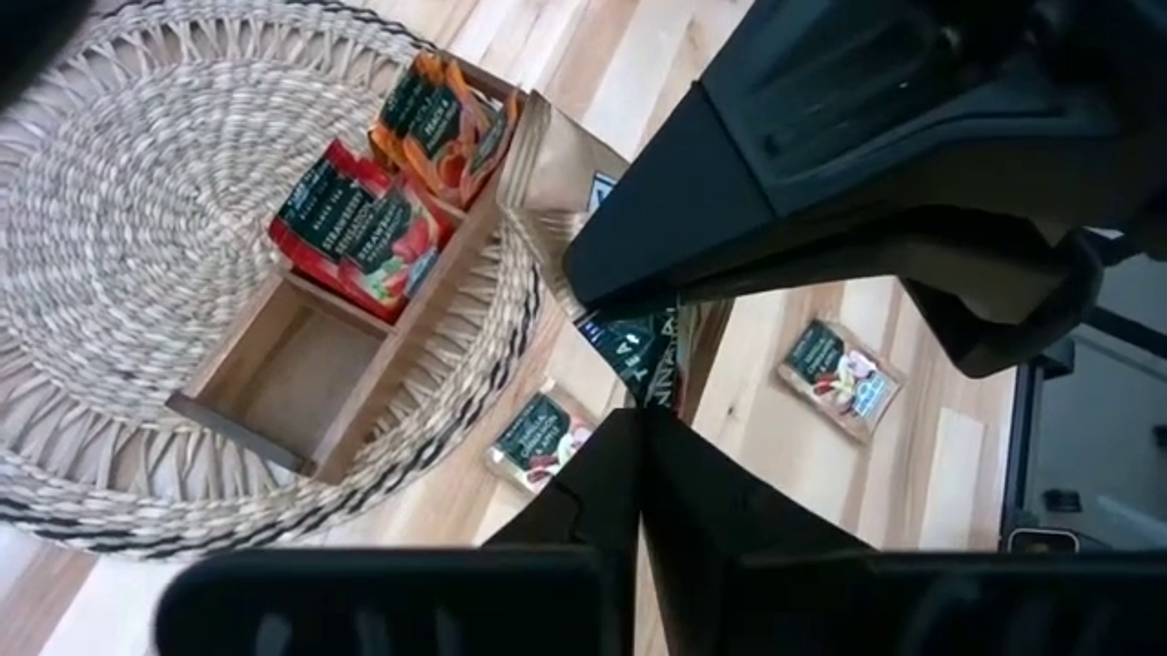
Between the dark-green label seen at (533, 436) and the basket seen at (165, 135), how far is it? About 29.9 centimeters
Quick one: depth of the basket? About 36.8 centimeters
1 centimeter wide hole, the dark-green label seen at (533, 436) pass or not No
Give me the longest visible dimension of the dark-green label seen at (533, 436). About 4.3 centimeters
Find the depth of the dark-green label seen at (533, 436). About 35.2 centimeters
